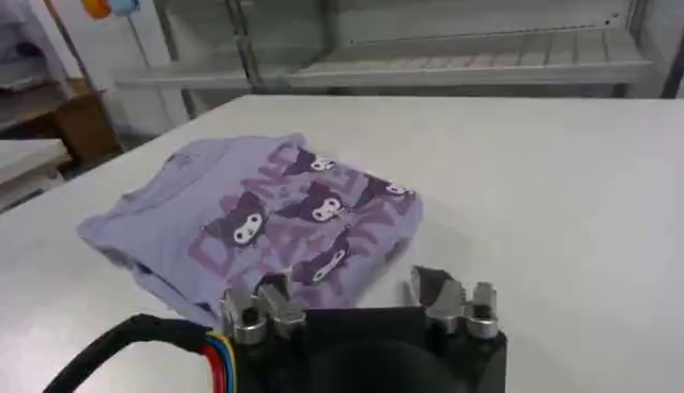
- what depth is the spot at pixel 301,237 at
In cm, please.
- 25.7 cm from the camera.
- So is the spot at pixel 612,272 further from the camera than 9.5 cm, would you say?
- yes
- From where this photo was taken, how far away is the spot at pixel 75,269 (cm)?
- Depth: 31.6 cm.
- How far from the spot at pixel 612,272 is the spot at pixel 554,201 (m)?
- 0.081 m
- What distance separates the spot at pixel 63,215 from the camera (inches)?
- I'd say 16.2 in.
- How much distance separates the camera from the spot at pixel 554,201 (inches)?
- Roughly 11.3 in.
